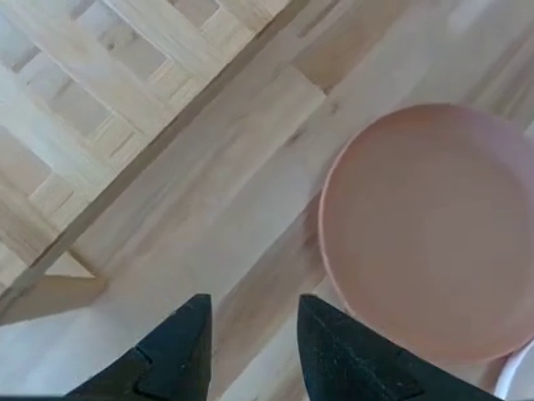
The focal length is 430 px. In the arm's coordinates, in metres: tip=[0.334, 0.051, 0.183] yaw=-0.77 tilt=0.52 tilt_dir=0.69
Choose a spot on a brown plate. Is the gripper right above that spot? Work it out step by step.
Brown plate: pixel (447, 224)
Where the gripper would land: (219, 313)
Gap right in the picture ≈ 0.174 m
Gap up in the picture ≈ 0.065 m
Picture right, in the arm's axes = (cos(yaw), sin(yaw)) = (cos(-0.77), sin(-0.77)) = (0.718, -0.696)
Picture up, in the arm's axes = (-sin(yaw), cos(yaw)) = (0.696, 0.718)
Move = gap right × picture right + gap up × picture up = 0.174 × (0.718, -0.696) + 0.065 × (0.696, 0.718) = (0.170, -0.074) m
Target = tip + move = (0.334, 0.051) + (0.170, -0.074) = (0.504, -0.023) m
Distance to move = √(0.170² + (-0.074)²) = 0.185 m
Lined up (within 0.02 m)? 0.185 ≥ 0.02, so no
